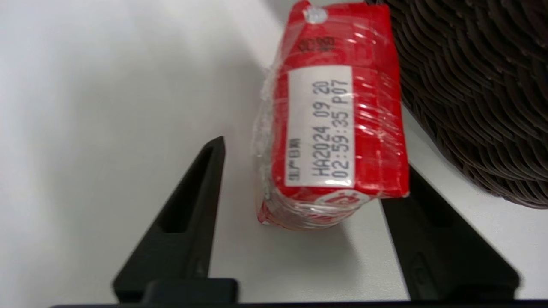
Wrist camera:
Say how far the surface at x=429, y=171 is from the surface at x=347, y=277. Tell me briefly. Somewhere around 78 mm.
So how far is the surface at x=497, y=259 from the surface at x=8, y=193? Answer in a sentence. My estimate is 200 mm.
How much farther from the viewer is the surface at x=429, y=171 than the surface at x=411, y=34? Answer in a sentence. It's 30 mm deeper.
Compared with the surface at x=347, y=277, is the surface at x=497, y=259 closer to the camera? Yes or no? yes
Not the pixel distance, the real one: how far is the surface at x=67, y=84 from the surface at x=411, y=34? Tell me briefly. Best guess: 185 mm.
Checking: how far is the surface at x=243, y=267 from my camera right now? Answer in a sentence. That's 135 mm.
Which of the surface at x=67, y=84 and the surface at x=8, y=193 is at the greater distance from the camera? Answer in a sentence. The surface at x=67, y=84 sits farther back.
